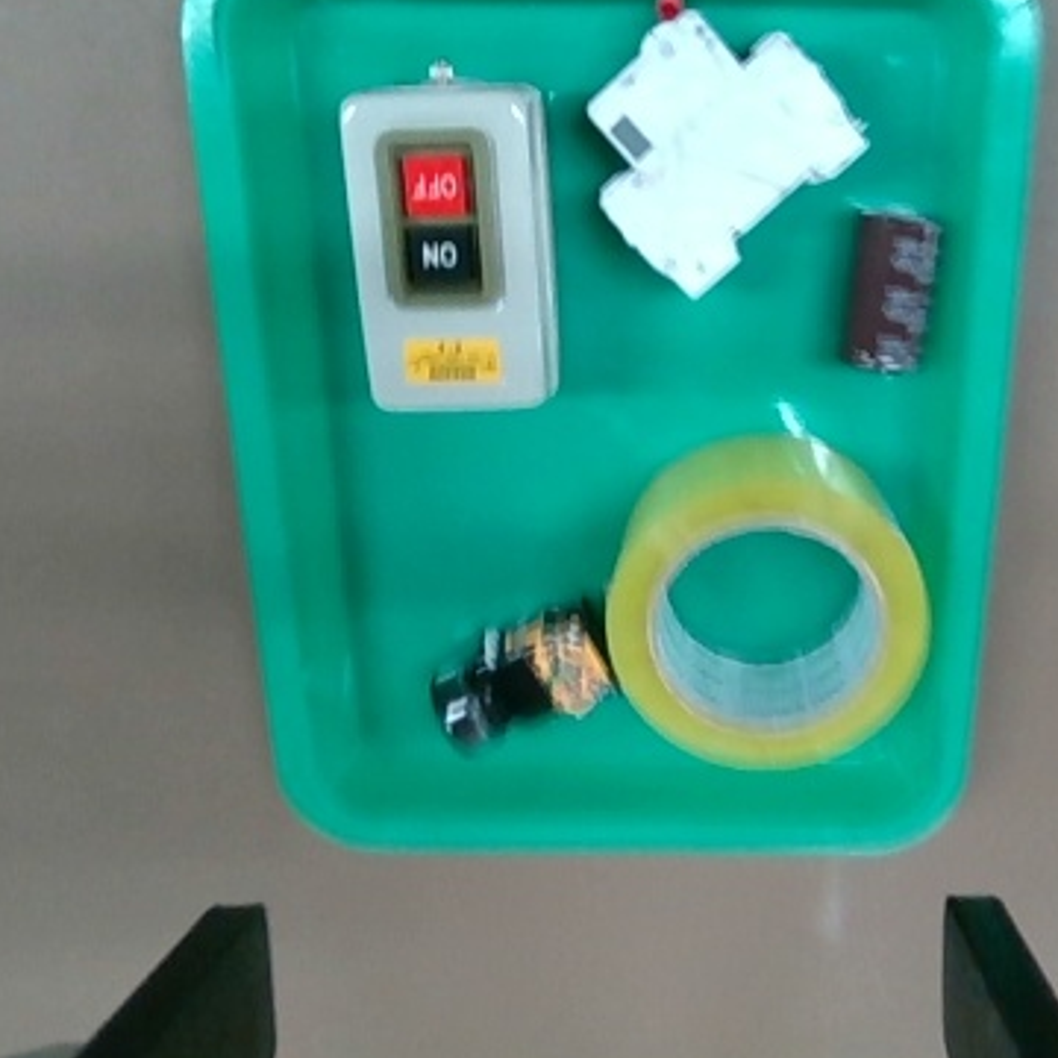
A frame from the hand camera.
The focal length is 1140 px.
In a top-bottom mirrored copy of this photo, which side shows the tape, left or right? right
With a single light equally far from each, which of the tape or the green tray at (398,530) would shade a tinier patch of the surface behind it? the tape
